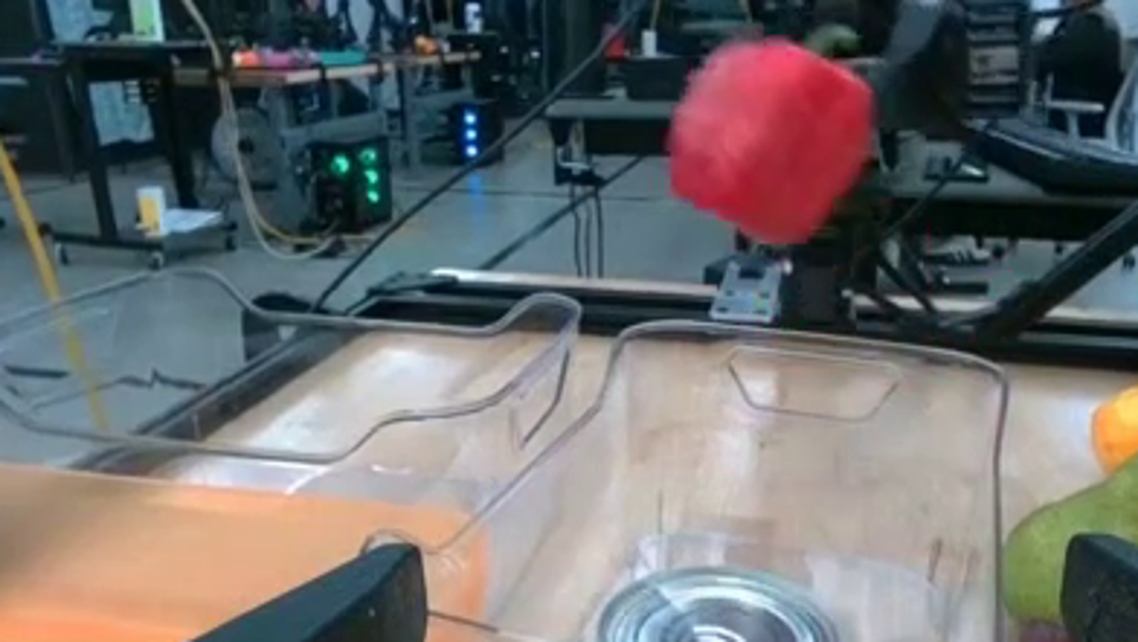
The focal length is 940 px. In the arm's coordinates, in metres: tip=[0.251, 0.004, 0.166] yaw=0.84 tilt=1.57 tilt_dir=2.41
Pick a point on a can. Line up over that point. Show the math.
Can: at (715, 623)
Where the gripper would land: below the picture
Offset right in the picture ≈ 0.018 m
Offset up in the picture ≈ 0.242 m
Picture right, in the arm's axes = (cos(yaw), sin(yaw)) = (cos(0.84), sin(0.84)) = (0.667, 0.745)
Picture up, in the arm's axes = (-sin(yaw), cos(yaw)) = (-0.745, 0.667)
Move = offset right × picture right + offset up × picture up = 0.018 × (0.667, 0.745) + 0.242 × (-0.745, 0.667) = (-0.168, 0.175) m
Target = tip + move = (0.251, 0.004) + (-0.168, 0.175) = (0.083, 0.179) m
Length of the move = √((-0.168)² + 0.175²) = 0.243 m
Lined up before the move (within 0.02 m)? 0.243 ≥ 0.02, so no
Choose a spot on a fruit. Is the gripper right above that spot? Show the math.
Fruit: at (1133, 422)
Where the gripper would land: below the picture
Offset right in the picture ≈ 0.231 m
Offset up in the picture ≈ 0.344 m
Picture right, in the arm's axes = (cos(yaw), sin(yaw)) = (cos(0.84), sin(0.84)) = (0.667, 0.745)
Picture up, in the arm's axes = (-sin(yaw), cos(yaw)) = (-0.745, 0.667)
Move = offset right × picture right + offset up × picture up = 0.231 × (0.667, 0.745) + 0.344 × (-0.745, 0.667) = (-0.102, 0.402) m
Target = tip + move = (0.251, 0.004) + (-0.102, 0.402) = (0.149, 0.406) m
Length of the move = √((-0.102)² + 0.402²) = 0.415 m
Lined up (within 0.02 m)? 0.415 ≥ 0.02, so no
